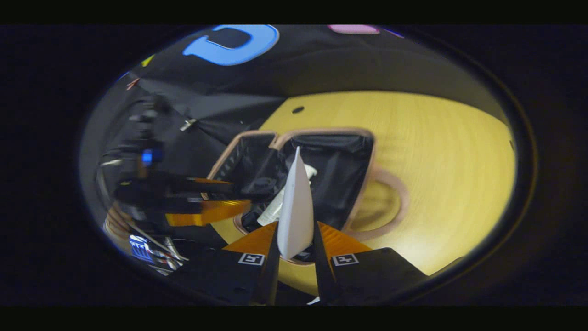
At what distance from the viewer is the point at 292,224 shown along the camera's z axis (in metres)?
0.11

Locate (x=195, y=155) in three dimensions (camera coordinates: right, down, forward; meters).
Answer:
(-0.528, -0.129, 0.587)

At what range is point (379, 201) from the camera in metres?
0.21

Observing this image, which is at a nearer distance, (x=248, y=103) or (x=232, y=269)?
(x=232, y=269)

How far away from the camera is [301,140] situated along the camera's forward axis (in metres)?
0.30

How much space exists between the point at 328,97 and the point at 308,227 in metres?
0.51

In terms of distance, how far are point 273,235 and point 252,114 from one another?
1.859ft

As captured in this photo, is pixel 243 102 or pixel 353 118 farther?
pixel 243 102

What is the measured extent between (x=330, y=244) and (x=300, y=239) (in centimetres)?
2.7

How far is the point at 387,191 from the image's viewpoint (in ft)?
0.68

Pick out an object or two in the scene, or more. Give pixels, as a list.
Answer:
- tube [295, 207]

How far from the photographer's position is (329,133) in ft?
0.84

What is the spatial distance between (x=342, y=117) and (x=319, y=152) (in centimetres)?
16.8

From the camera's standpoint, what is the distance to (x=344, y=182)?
250mm

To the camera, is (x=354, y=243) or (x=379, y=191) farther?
(x=379, y=191)

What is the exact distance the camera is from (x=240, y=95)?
425 mm

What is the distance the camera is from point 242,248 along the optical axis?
8.7 centimetres

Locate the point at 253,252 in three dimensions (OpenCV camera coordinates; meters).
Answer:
(-0.030, 0.063, 0.084)
